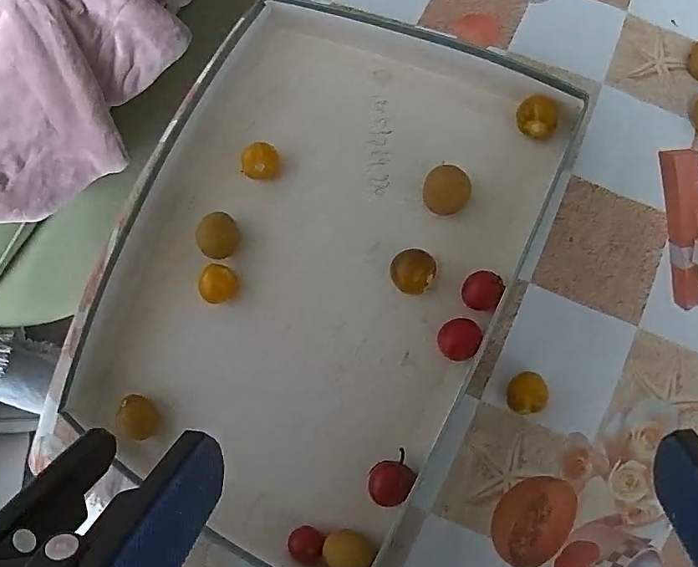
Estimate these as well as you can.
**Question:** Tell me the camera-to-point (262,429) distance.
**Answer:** About 27.6 centimetres.

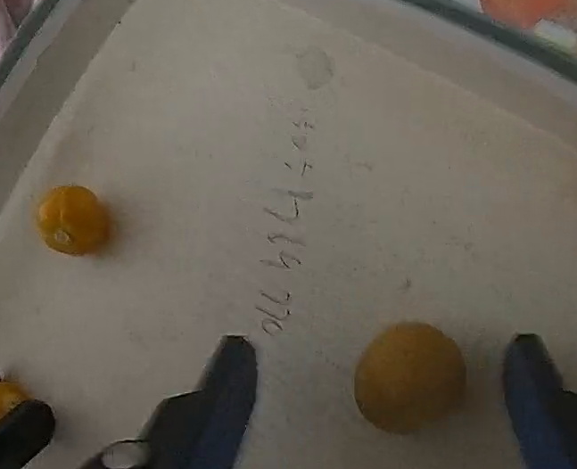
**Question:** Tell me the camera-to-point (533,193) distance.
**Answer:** About 12.7 centimetres.

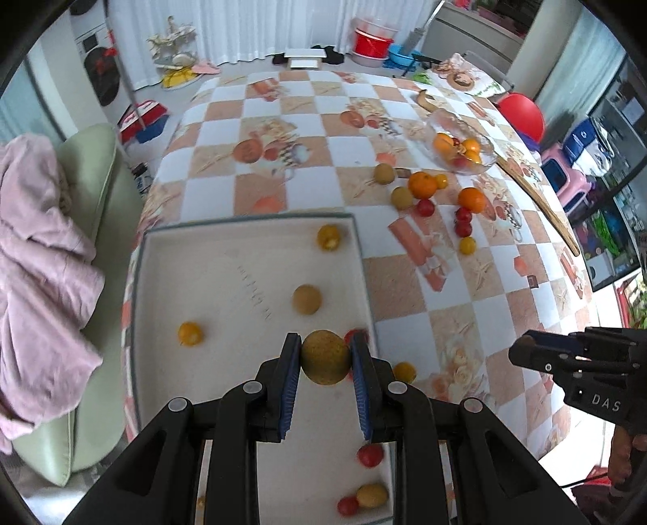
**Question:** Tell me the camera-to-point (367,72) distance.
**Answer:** About 147.1 centimetres.

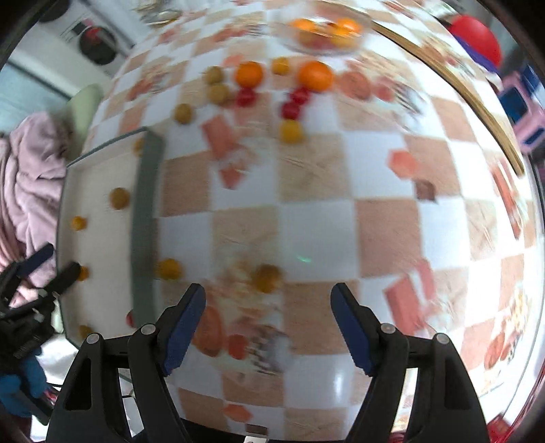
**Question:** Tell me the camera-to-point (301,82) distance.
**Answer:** About 16.8 centimetres.

